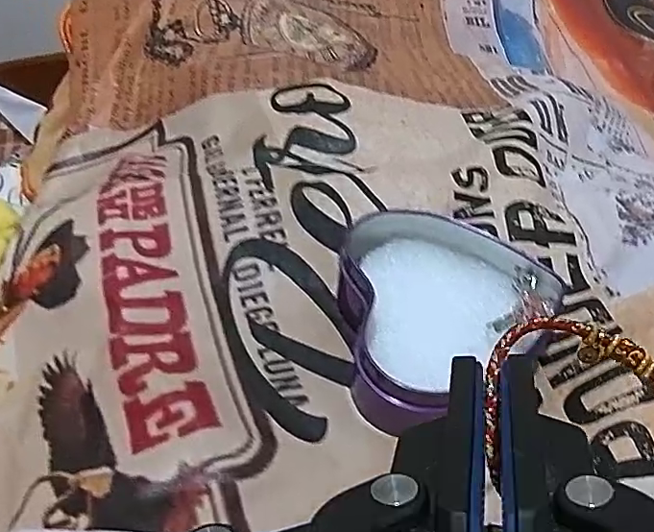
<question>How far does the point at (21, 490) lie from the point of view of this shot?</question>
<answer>About 20.4 cm</answer>
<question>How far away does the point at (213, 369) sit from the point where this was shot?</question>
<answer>About 24.3 cm</answer>
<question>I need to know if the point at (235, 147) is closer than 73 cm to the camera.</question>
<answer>Yes</answer>
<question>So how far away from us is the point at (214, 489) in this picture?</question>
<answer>About 19.8 cm</answer>
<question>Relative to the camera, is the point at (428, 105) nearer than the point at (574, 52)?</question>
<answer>Yes</answer>
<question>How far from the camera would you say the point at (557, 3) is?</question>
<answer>About 62.4 cm</answer>
